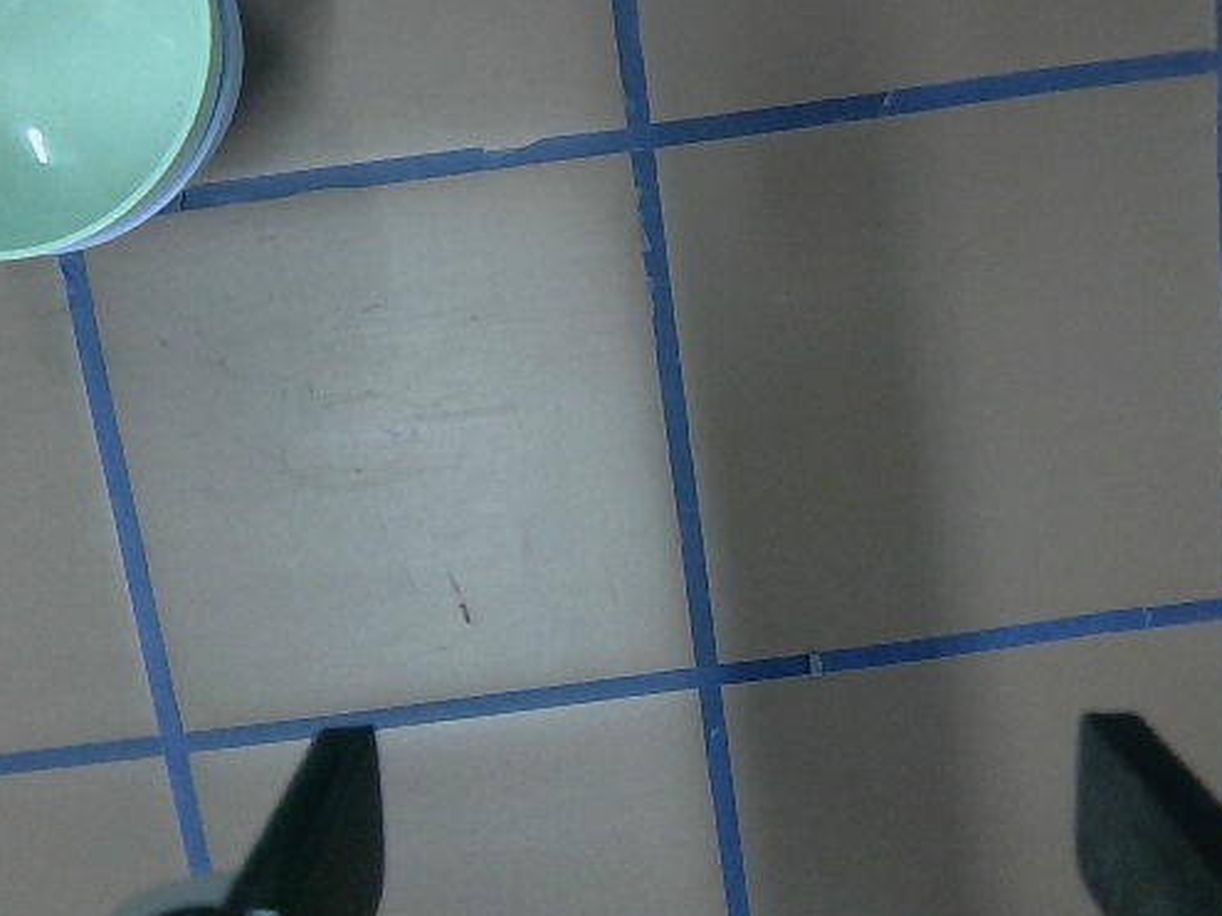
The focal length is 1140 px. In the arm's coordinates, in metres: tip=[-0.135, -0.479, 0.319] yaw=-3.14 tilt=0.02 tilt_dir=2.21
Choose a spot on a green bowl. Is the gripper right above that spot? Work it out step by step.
Green bowl: at (28, 16)
Where the gripper would land: (655, 370)
Offset right in the picture ≈ -0.241 m
Offset up in the picture ≈ 0.147 m
Picture right, in the arm's axes = (cos(yaw), sin(yaw)) = (cos(-3.14), sin(-3.14)) = (-1.000, -0.002)
Picture up, in the arm's axes = (-sin(yaw), cos(yaw)) = (0.002, -1.000)
Move = offset right × picture right + offset up × picture up = -0.241 × (-1.000, -0.002) + 0.147 × (0.002, -1.000) = (0.241, -0.147) m
Target = tip + move = (-0.135, -0.479) + (0.241, -0.147) = (0.106, -0.626) m
Distance to move = √(0.241² + (-0.147)²) = 0.282 m
Lined up (within 0.02 m)? 0.282 ≥ 0.02, so no
